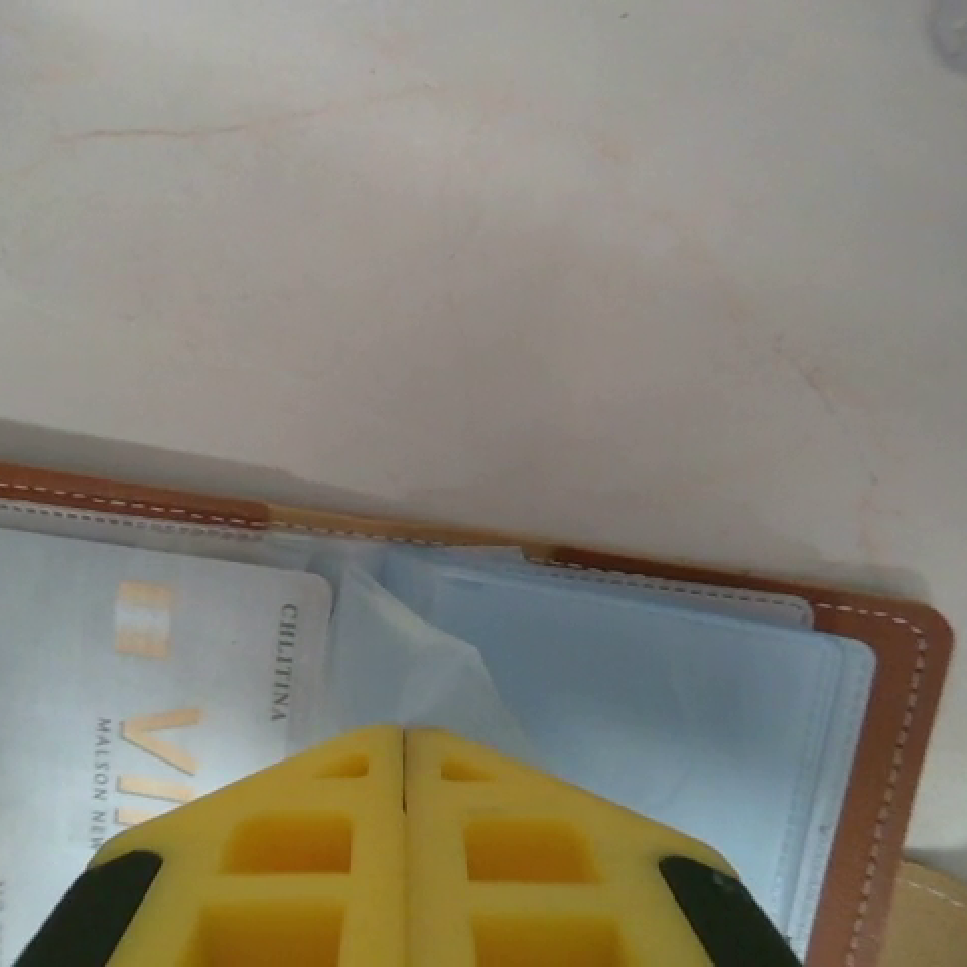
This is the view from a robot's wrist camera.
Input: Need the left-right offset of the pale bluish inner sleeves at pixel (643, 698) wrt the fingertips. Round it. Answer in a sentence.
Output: Centering the tool tip on the pale bluish inner sleeves at pixel (643, 698) calls for a sideways translation of 0.03 m to the right.
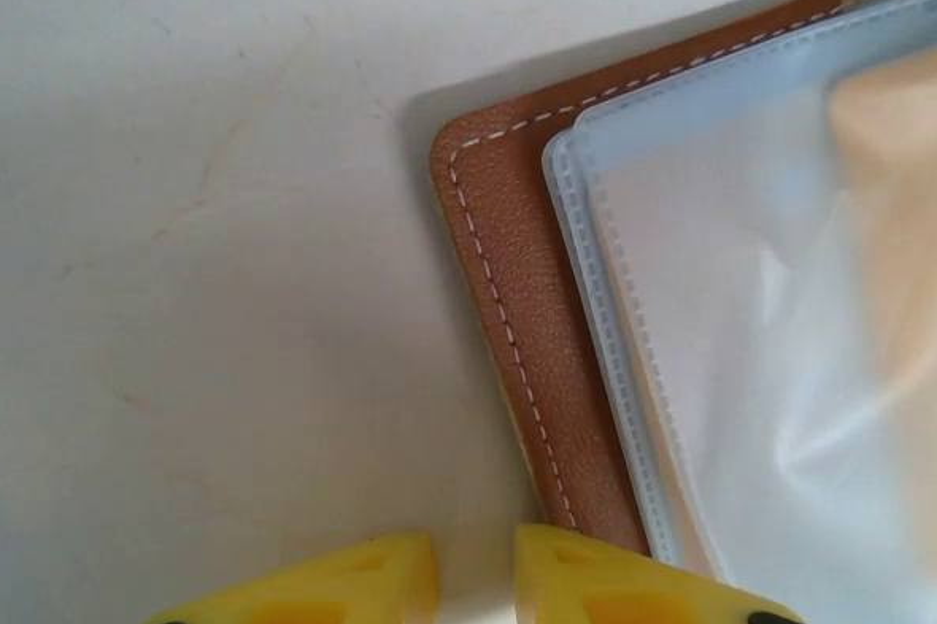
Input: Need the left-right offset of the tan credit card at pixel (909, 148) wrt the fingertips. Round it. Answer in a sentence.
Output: Centering the tool tip on the tan credit card at pixel (909, 148) calls for a sideways translation of 0.06 m to the right.
